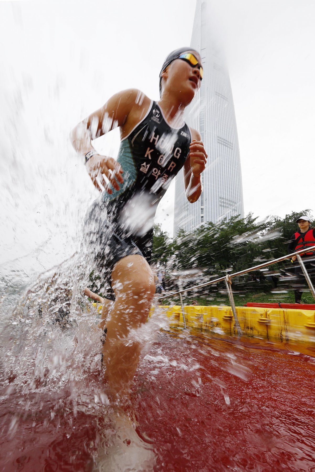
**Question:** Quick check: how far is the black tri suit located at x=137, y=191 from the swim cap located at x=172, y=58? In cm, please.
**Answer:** About 63.7 centimetres, straight-line.

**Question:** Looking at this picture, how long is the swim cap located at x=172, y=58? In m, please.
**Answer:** It comes to about 0.256 metres.

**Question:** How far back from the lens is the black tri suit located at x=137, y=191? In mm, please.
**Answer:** Roughly 1047 millimetres.

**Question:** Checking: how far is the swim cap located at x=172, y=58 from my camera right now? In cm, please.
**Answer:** It's 117.5 centimetres away.

